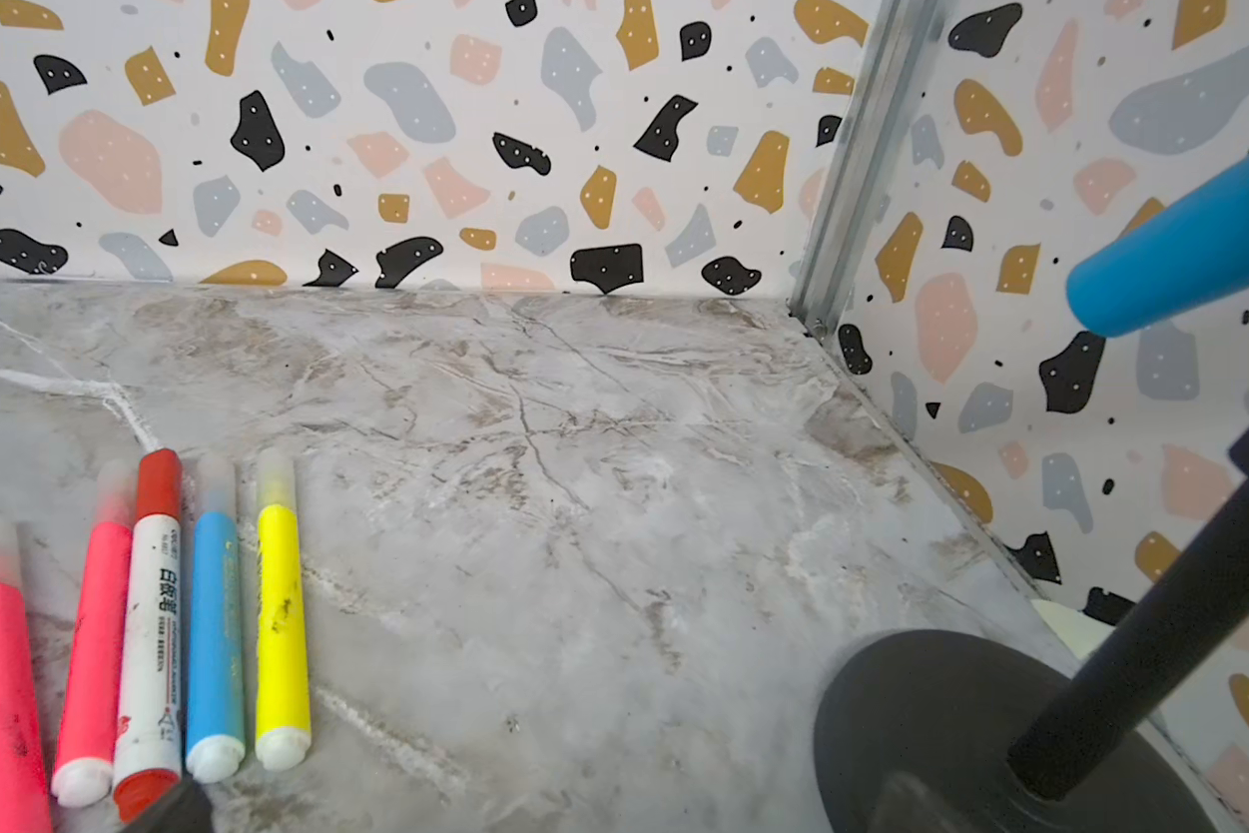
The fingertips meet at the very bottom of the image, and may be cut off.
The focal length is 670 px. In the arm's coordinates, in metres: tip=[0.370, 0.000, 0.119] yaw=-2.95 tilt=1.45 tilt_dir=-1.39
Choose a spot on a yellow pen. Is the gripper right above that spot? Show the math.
Yellow pen: at (284, 723)
Spot straight below the gripper: below the picture
Gap right in the picture ≈ -0.071 m
Gap up in the picture ≈ 0.070 m
Picture right, in the arm's axes = (cos(yaw), sin(yaw)) = (cos(-2.95), sin(-2.95)) = (-0.982, -0.190)
Picture up, in the arm's axes = (-sin(yaw), cos(yaw)) = (0.190, -0.982)
Move = gap right × picture right + gap up × picture up = -0.071 × (-0.982, -0.190) + 0.070 × (0.190, -0.982) = (0.083, -0.055) m
Goal = tip + move = (0.370, 0.000) + (0.083, -0.055) = (0.453, -0.055) m
Length of the move = √(0.083² + (-0.055)²) = 0.100 m
Lined up (within 0.02 m)? 0.100 ≥ 0.02, so no
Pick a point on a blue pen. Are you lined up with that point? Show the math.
Blue pen: at (217, 715)
Spot straight below the gripper: below the picture
Gap right in the picture ≈ -0.091 m
Gap up in the picture ≈ 0.071 m
Picture right, in the arm's axes = (cos(yaw), sin(yaw)) = (cos(-2.95), sin(-2.95)) = (-0.982, -0.190)
Picture up, in the arm's axes = (-sin(yaw), cos(yaw)) = (0.190, -0.982)
Move = gap right × picture right + gap up × picture up = -0.091 × (-0.982, -0.190) + 0.071 × (0.190, -0.982) = (0.103, -0.052) m
Goal = tip + move = (0.370, 0.000) + (0.103, -0.052) = (0.473, -0.052) m
Length of the move = √(0.103² + (-0.052)²) = 0.115 m
Lined up (within 0.02 m)? 0.115 ≥ 0.02, so no
